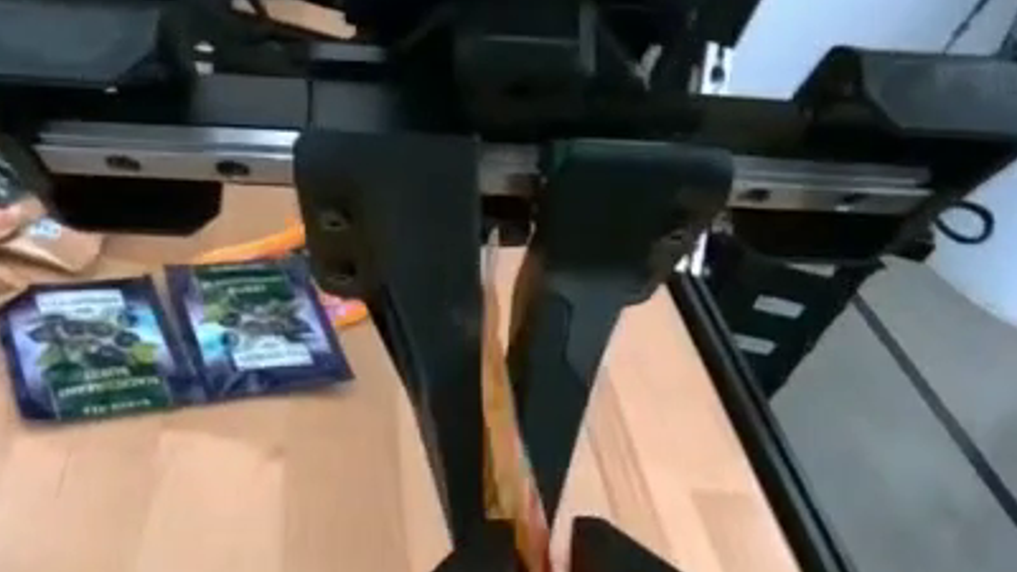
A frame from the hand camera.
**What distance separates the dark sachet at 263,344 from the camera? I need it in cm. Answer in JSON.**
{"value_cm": 35.5}

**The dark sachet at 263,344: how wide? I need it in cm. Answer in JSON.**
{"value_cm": 6.4}

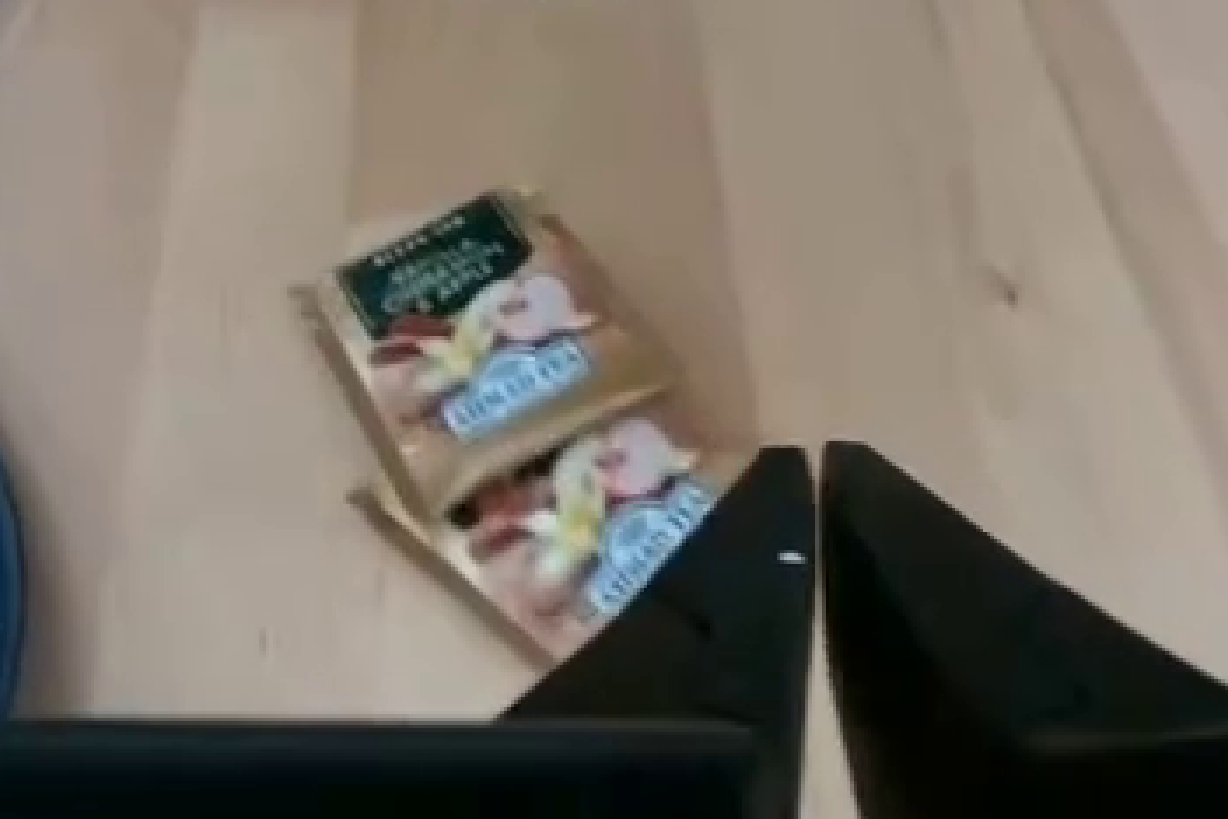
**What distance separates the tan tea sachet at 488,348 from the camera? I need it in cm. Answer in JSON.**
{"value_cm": 25.9}

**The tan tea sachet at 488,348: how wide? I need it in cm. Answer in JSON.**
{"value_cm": 6.3}

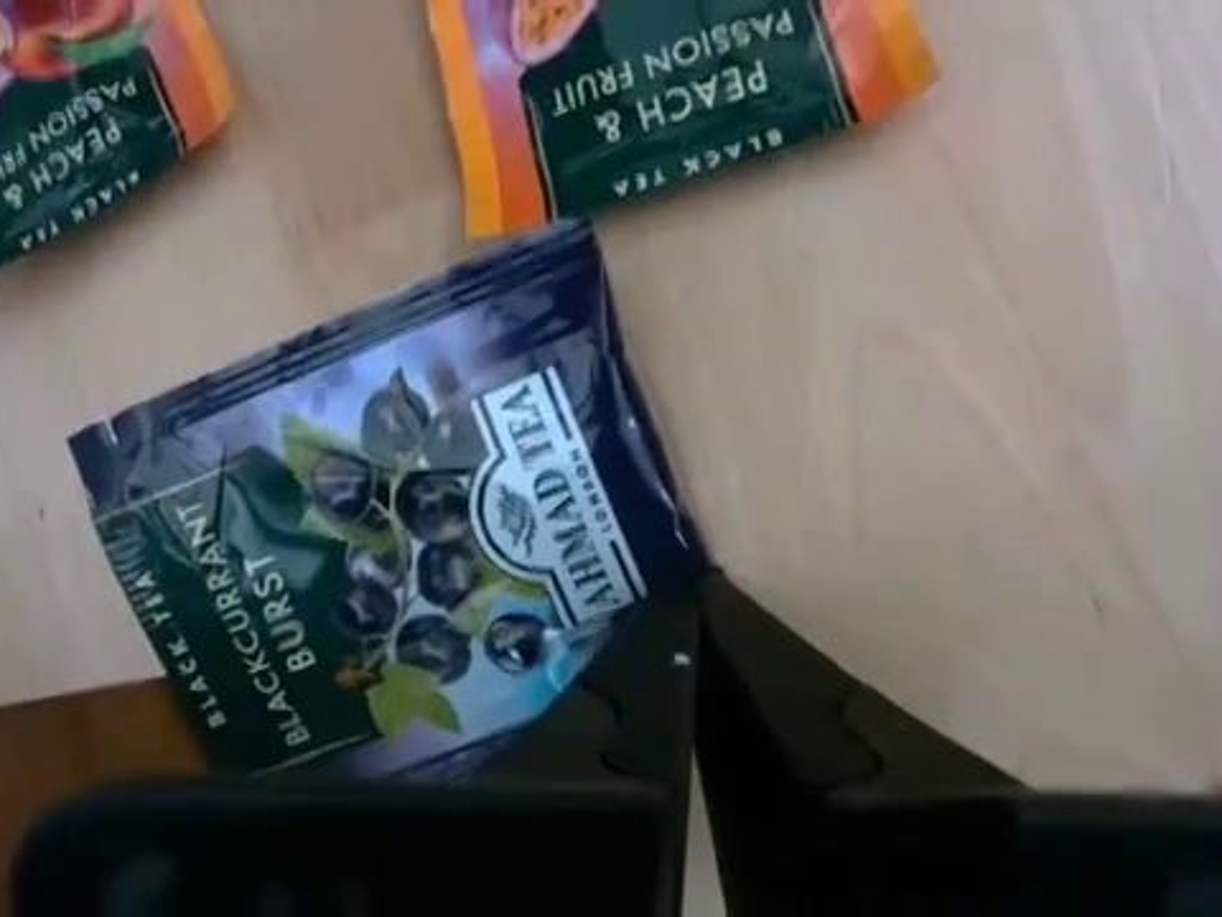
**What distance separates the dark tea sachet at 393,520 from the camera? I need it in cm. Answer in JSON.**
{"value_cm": 10.1}

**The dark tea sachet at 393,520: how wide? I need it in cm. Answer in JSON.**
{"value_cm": 6.9}

